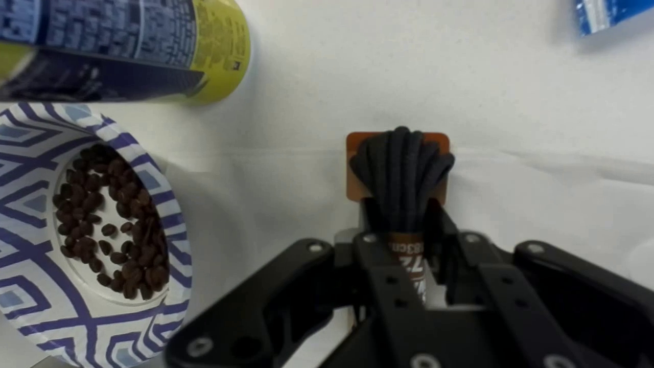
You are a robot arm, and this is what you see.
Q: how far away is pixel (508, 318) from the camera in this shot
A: 8.3 centimetres, roughly.
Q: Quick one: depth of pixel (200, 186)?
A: 21.0 centimetres, roughly.
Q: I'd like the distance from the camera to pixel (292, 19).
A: Estimated at 17.7 centimetres.
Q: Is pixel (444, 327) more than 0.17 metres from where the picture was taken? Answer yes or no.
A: No
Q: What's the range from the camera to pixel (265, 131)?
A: Roughly 19.3 centimetres.
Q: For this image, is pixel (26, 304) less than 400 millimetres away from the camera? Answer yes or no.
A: Yes
